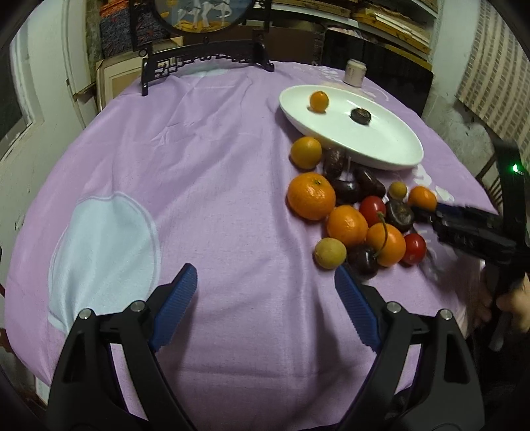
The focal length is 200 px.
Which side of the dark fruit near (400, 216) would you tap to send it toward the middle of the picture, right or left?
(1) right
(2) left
(1) right
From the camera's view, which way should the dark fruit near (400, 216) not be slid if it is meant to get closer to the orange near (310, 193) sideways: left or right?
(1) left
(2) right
(2) right
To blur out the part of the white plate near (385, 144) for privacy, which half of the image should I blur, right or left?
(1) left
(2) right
(2) right
